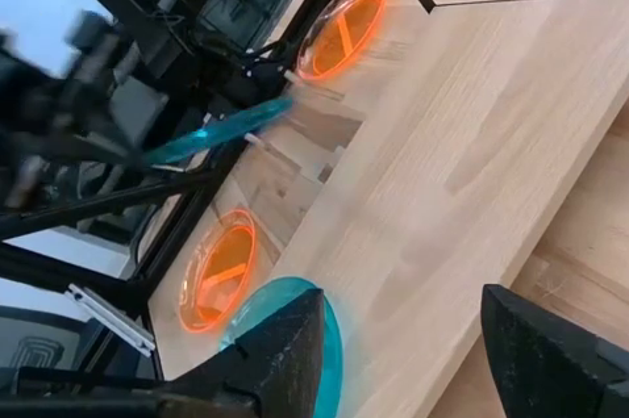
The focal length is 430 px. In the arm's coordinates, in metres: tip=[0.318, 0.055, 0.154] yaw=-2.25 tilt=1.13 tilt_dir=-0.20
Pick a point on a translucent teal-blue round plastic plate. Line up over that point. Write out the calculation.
Translucent teal-blue round plastic plate: at (283, 289)
Where the gripper would land: (619, 401)
Error right in the image ≈ -0.207 m
Error up in the image ≈ 0.105 m
Image right, in the arm's axes = (cos(yaw), sin(yaw)) = (cos(-2.25), sin(-2.25)) = (-0.628, -0.778)
Image up, in the arm's axes = (-sin(yaw), cos(yaw)) = (0.778, -0.628)
Move = error right × image right + error up × image up = -0.207 × (-0.628, -0.778) + 0.105 × (0.778, -0.628) = (0.212, 0.095) m
New position = tip + move = (0.318, 0.055) + (0.212, 0.095) = (0.530, 0.150) m
Distance to move = √(0.212² + 0.095²) = 0.232 m
Lined up to begin with (within 0.02 m)? 0.232 ≥ 0.02, so no
